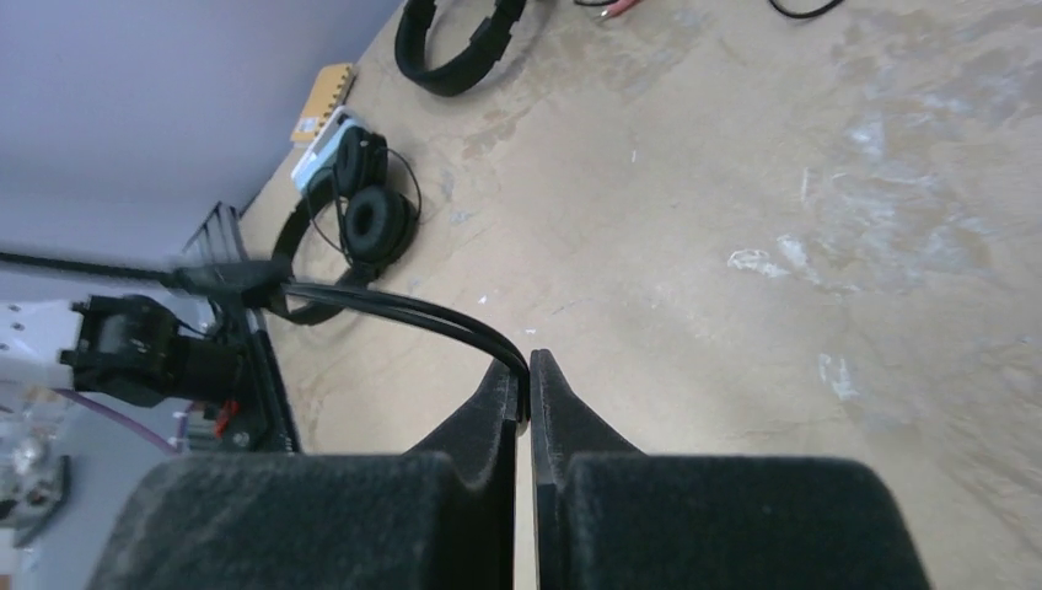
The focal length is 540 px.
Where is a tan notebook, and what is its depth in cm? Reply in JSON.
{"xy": [334, 79], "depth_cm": 63.8}
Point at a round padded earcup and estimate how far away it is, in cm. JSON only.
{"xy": [377, 214], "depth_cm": 45.4}
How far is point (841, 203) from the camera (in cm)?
28.3
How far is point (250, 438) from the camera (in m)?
0.516
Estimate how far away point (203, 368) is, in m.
0.522
